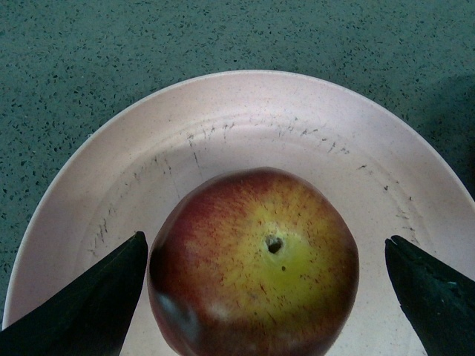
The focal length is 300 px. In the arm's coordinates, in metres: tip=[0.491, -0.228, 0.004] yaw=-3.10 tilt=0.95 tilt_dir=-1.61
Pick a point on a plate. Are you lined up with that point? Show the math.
Plate: pixel (223, 111)
Going straight down, the gripper lands at: (262, 244)
Offset right in the image ≈ -0.013 m
Offset up in the image ≈ 0.085 m
Image right, in the arm's axes = (cos(yaw), sin(yaw)) = (cos(-3.10), sin(-3.10)) = (-0.999, -0.042)
Image up, in the arm's axes = (-sin(yaw), cos(yaw)) = (0.042, -0.999)
Move = offset right · image right + offset up · image up = -0.013 · (-0.999, -0.042) + 0.085 · (0.042, -0.999) = (0.017, -0.084) m
Target = tip + move = (0.491, -0.228) + (0.017, -0.084) = (0.508, -0.312) m
Distance to move = √(0.017² + (-0.084)²) = 0.086 m
Lined up (within 0.02 m)? 0.086 ≥ 0.02, so no
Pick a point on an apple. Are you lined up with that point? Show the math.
Apple: pixel (252, 259)
Going straight down, the gripper lands at: (262, 244)
Offset right in the image ≈ -0.006 m
Offset up in the image ≈ -0.008 m
Image right, in the arm's axes = (cos(yaw), sin(yaw)) = (cos(-3.10), sin(-3.10)) = (-0.999, -0.042)
Image up, in the arm's axes = (-sin(yaw), cos(yaw)) = (0.042, -0.999)
Move = offset right · image right + offset up · image up = -0.006 · (-0.999, -0.042) + (-0.008) · (0.042, -0.999) = (0.006, 0.008) m
Target = tip + move = (0.491, -0.228) + (0.006, 0.008) = (0.497, -0.220) m
Distance to move = √(0.006² + 0.008²) = 0.010 m
Lined up (within 0.02 m)? 0.010 < 0.02, so yes
